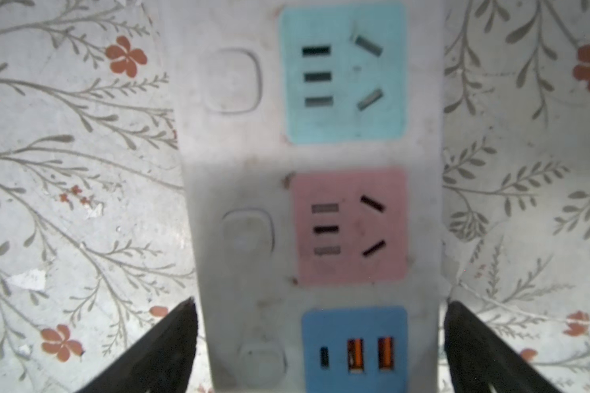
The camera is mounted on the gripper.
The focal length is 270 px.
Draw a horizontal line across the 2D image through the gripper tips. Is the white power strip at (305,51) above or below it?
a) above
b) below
a
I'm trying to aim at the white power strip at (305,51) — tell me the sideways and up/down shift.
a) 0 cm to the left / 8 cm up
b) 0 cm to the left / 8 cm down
a
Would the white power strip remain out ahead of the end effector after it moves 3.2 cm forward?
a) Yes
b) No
b
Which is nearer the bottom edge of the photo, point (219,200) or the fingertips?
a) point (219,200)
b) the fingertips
b
